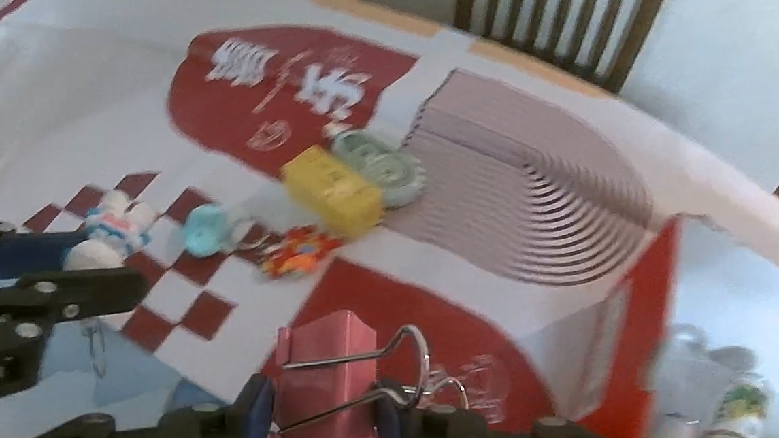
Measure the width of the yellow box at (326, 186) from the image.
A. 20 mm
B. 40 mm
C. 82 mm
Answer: B
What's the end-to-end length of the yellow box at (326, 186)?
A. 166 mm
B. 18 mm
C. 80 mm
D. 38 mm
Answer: C
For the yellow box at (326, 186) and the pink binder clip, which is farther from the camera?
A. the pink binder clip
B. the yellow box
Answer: B
